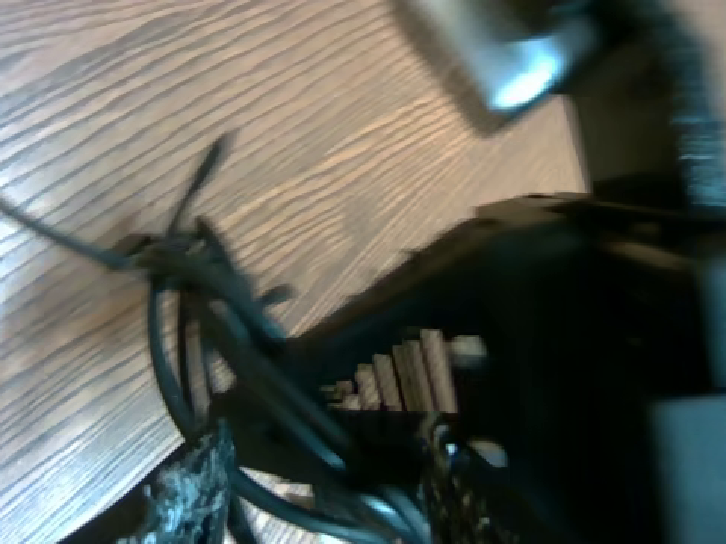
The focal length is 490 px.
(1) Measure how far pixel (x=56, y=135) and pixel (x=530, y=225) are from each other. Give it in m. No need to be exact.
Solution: 0.24 metres.
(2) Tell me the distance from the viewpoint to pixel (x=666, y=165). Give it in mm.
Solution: 87 millimetres.
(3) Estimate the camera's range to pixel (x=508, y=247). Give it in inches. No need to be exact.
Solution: 4 inches.
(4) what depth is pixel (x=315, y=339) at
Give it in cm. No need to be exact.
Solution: 11 centimetres.
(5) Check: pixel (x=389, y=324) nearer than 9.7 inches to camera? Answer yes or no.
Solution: Yes.
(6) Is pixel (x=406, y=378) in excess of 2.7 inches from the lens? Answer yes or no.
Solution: Yes.
